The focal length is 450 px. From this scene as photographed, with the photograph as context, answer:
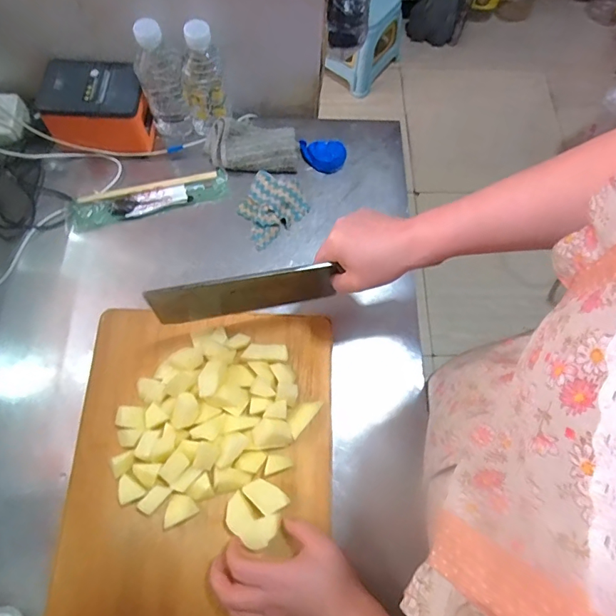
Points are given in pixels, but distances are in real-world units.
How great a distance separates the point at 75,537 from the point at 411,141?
5.413ft

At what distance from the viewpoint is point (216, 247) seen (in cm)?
63.2

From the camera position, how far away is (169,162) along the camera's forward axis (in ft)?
2.215

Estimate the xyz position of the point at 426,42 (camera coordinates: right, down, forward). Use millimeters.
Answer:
(465, -1041, 1757)

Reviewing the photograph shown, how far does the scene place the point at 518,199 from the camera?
1.248 feet

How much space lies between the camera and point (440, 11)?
67.78 inches

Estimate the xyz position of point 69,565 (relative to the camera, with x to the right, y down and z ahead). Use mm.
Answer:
(-256, 276, 482)

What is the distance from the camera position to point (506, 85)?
172.9 cm

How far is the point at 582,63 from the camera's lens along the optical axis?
1.759 meters

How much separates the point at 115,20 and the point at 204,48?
12.4 cm

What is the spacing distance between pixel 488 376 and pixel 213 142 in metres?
0.504

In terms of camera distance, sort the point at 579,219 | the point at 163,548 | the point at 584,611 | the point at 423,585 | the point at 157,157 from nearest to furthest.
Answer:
the point at 584,611 < the point at 423,585 < the point at 579,219 < the point at 163,548 < the point at 157,157

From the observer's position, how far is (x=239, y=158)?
0.653 metres

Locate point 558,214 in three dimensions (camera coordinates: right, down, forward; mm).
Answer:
(208, -78, 373)

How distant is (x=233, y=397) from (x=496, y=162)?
159.2cm

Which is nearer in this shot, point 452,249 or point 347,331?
point 452,249

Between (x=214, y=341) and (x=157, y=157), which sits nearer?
(x=214, y=341)

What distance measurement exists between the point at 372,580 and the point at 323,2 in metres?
0.698

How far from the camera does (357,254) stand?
433mm

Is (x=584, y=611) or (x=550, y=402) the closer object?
(x=584, y=611)

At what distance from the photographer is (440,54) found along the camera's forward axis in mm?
1761

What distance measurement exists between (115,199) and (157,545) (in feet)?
1.484

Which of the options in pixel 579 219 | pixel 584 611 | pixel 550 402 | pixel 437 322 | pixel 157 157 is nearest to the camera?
pixel 584 611
